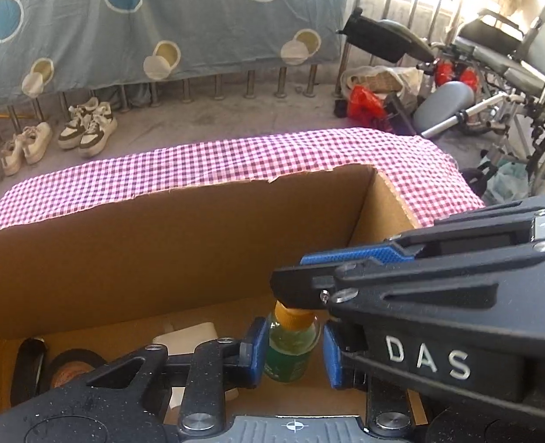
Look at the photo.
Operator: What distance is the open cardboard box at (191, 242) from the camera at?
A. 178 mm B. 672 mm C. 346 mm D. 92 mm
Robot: A. 178 mm
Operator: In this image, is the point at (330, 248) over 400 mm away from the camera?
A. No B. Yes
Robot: A. No
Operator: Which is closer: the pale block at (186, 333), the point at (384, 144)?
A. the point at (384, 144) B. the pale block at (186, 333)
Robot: B. the pale block at (186, 333)
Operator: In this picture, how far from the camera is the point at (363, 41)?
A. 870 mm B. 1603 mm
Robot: A. 870 mm
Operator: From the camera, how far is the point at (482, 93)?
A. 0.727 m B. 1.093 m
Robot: B. 1.093 m
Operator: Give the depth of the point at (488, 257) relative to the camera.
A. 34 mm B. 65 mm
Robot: B. 65 mm
